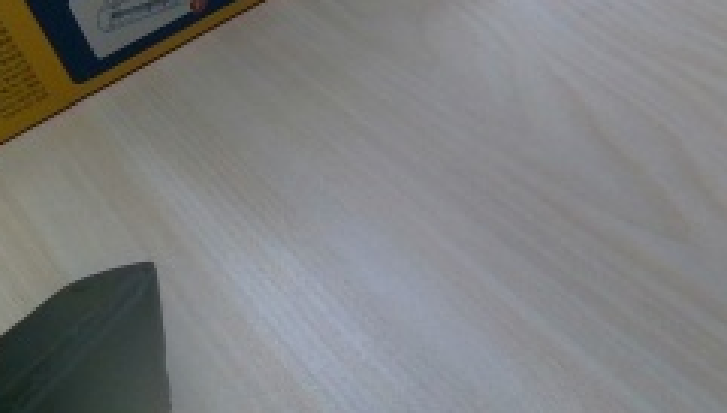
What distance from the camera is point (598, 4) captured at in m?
0.230

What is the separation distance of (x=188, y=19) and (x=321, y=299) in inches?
4.39

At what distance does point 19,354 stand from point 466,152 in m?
0.146

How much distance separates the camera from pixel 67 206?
193 millimetres

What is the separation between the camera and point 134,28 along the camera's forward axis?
0.701 feet

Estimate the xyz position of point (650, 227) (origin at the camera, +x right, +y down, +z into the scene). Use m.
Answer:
(0.079, 0.006, 0.177)

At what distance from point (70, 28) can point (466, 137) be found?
4.76 inches

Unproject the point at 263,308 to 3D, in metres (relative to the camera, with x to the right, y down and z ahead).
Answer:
(-0.025, 0.027, 0.170)

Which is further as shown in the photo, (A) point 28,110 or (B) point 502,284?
(A) point 28,110

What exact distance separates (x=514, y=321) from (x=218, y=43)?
0.453 ft

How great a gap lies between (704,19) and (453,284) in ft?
0.451

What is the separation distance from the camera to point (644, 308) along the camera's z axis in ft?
0.533

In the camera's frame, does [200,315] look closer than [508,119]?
Yes

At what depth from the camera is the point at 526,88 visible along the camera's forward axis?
0.209m

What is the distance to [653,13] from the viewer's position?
0.226m

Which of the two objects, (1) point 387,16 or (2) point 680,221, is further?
(1) point 387,16

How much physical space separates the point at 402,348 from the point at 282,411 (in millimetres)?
33

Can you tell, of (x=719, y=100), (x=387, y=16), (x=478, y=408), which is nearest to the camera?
(x=478, y=408)

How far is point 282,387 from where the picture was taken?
158mm

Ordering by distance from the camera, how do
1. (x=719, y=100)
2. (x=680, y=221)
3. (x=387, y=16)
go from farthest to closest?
(x=387, y=16) → (x=719, y=100) → (x=680, y=221)

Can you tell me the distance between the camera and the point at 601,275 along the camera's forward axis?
0.169 metres

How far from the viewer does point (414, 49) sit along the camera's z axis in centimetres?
22.2

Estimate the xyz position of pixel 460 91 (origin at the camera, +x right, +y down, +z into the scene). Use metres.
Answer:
(0.031, -0.036, 0.210)
